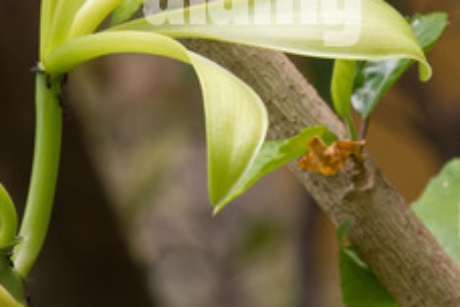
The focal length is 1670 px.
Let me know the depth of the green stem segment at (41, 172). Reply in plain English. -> It's 253 mm away.
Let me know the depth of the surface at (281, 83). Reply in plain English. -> It's 275 mm away.
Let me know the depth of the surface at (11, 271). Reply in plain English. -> It's 249 mm away.
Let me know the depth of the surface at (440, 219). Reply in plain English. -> It's 330 mm away.
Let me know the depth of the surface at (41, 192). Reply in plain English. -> It's 253 mm away.
